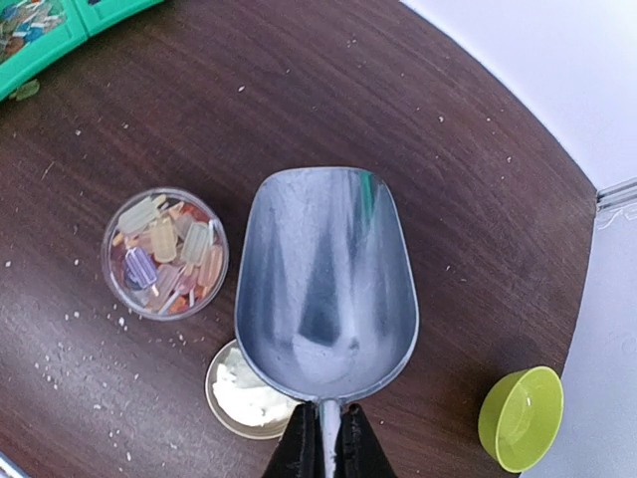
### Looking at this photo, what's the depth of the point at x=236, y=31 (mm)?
Close to 308 millimetres.

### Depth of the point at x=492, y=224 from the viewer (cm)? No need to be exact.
Its depth is about 35 centimetres.

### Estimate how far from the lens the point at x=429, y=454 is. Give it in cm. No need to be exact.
Approximately 28 centimetres.

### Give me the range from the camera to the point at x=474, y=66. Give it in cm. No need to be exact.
41 centimetres.

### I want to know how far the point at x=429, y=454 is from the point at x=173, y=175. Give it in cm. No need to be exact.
The distance is about 35 centimetres.

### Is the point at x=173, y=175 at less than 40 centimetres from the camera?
Yes.

